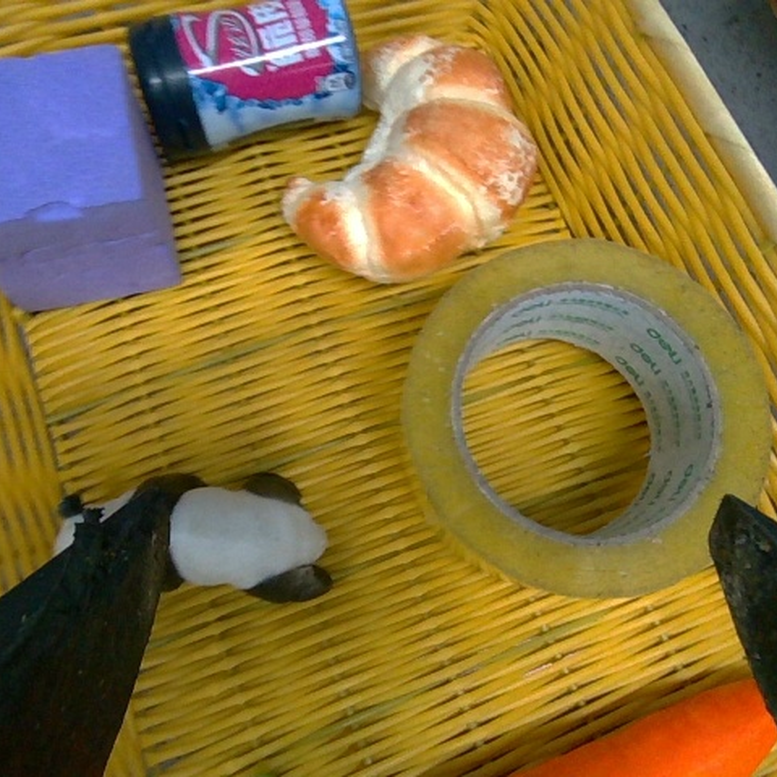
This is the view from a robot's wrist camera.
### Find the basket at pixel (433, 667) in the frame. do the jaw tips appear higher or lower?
higher

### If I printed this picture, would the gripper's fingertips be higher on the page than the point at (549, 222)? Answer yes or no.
no

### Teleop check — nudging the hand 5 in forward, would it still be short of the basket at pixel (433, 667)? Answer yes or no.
no

